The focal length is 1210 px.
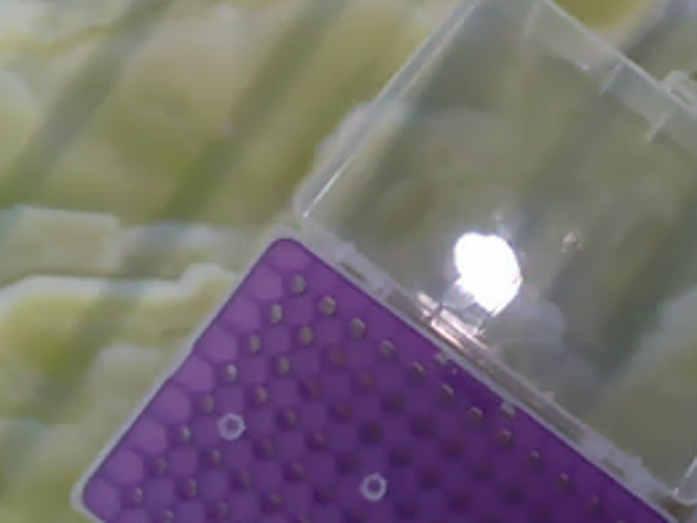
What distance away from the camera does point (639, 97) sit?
0.322m

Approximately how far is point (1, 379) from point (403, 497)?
0.396ft

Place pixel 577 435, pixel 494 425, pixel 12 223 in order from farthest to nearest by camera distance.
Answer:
pixel 12 223
pixel 577 435
pixel 494 425

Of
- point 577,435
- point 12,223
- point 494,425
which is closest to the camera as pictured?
point 494,425

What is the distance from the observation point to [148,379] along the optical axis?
334mm

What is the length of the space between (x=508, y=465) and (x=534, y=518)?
14 mm

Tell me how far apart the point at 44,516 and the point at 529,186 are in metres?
0.156

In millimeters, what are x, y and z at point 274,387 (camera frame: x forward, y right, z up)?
(287, -17, -29)

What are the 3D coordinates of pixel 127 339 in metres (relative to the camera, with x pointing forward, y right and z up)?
(0.335, -0.058, -0.021)

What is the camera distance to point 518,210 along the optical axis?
325 mm

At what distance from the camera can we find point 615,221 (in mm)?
321

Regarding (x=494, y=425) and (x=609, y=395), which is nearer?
(x=494, y=425)

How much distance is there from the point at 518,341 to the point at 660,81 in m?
0.081

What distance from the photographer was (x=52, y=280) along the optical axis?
13.32 inches

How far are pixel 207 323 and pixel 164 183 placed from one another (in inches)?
2.40

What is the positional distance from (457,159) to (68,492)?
136 mm

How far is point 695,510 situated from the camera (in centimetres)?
27.7

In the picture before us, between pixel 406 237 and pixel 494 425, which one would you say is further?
pixel 406 237

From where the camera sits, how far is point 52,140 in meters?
0.340

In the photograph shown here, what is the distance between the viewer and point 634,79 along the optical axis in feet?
1.058

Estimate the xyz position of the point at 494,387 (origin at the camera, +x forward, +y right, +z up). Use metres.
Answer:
(0.282, 0.034, -0.030)

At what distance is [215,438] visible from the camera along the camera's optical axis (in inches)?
11.34

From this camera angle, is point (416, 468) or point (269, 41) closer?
point (416, 468)
